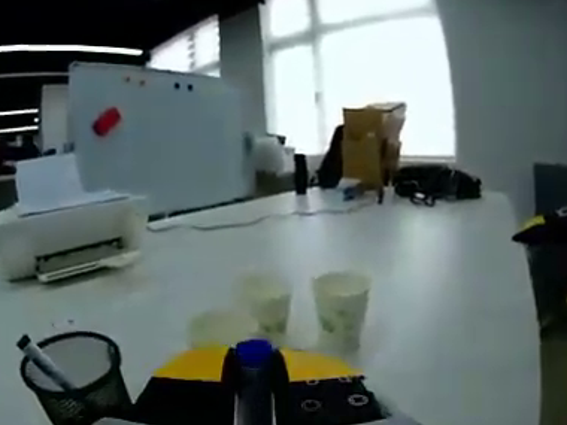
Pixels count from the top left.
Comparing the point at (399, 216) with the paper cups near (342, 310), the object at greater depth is the point at (399, 216).
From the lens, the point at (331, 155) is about 6 feet away.
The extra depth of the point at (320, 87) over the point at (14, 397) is 8 feet.
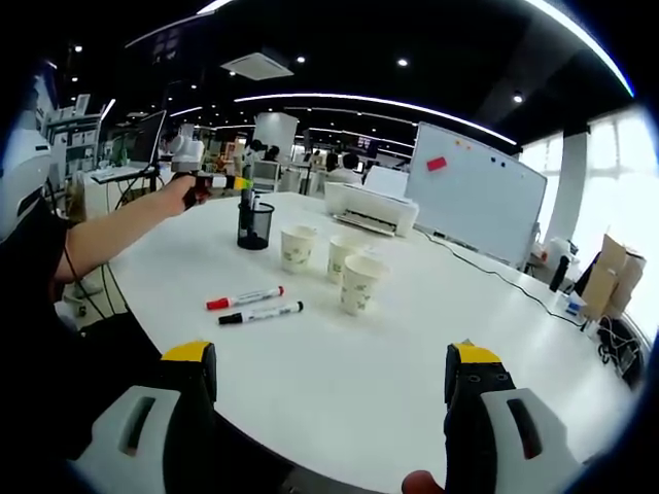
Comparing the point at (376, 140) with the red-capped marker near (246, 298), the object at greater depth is the point at (376, 140).
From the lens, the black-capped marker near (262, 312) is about 1 foot away.
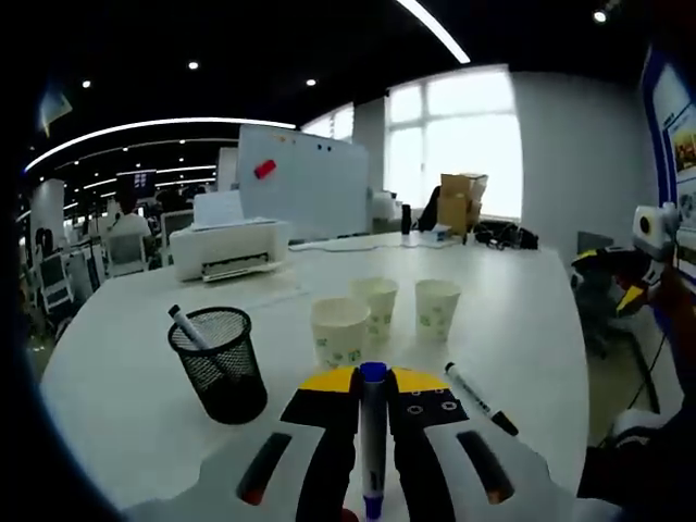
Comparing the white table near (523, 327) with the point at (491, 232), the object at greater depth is the point at (491, 232).
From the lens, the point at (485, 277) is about 2 feet away.
